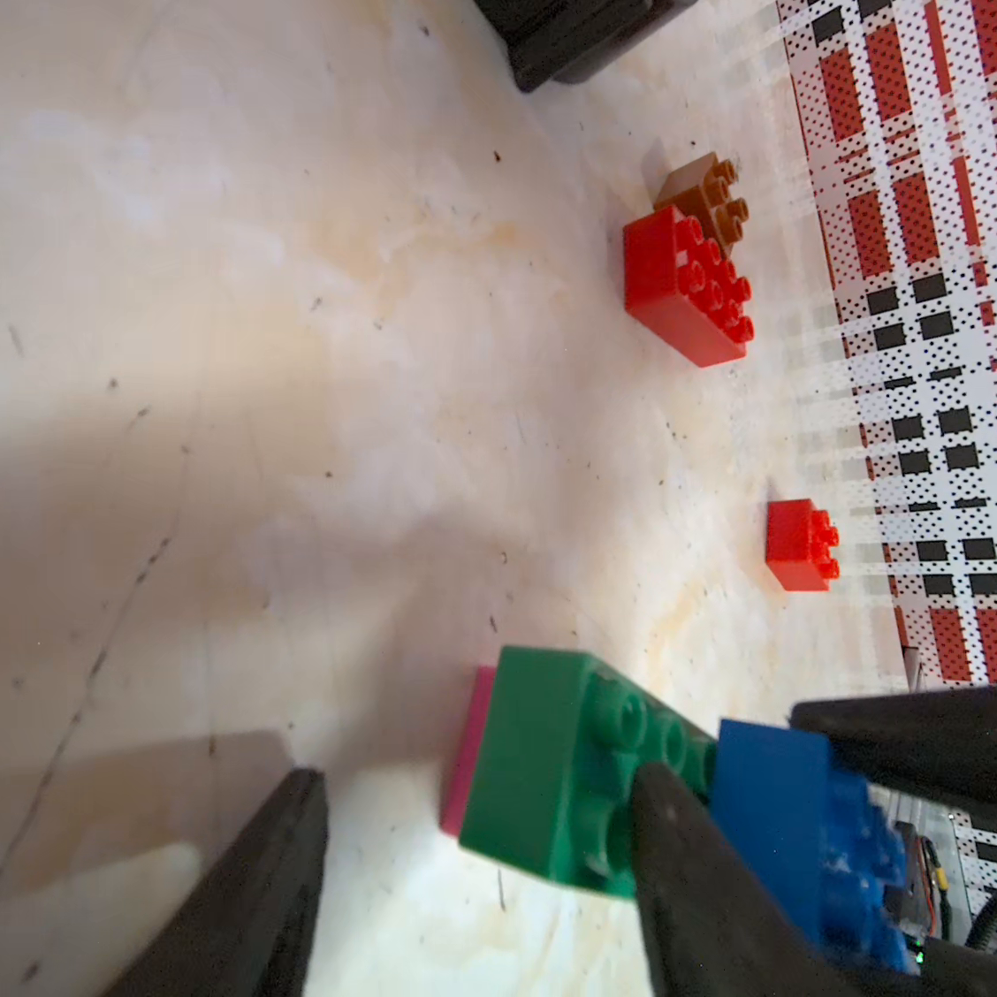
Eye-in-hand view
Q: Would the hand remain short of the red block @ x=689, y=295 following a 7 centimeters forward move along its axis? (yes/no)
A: yes
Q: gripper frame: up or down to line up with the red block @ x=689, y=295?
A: up
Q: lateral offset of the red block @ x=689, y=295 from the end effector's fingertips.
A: 7.5 centimeters to the right
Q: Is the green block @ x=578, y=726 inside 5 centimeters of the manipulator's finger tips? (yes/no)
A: yes
